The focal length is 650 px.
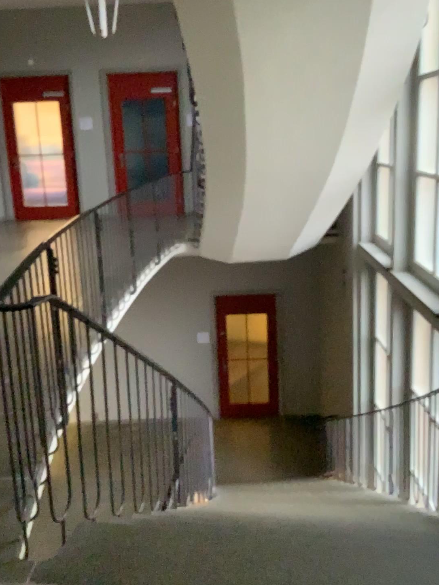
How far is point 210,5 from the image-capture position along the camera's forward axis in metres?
3.76

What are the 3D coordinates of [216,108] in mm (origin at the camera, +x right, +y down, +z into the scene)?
(-21, -1324, 4630)

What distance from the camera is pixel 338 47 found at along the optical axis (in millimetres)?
3988

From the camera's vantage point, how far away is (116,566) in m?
2.22

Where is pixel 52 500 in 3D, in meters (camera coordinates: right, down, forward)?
(-0.66, 0.83, 2.64)

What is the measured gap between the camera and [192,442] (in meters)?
4.66

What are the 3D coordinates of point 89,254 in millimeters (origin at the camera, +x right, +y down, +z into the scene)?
(-929, -272, 4641)

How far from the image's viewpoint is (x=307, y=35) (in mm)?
3870

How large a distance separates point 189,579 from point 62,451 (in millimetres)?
832

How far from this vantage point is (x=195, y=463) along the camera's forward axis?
467cm

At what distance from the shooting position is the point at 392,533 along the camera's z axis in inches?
98.8

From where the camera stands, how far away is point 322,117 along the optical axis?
4.80 meters

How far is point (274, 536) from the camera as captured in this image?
95.2 inches
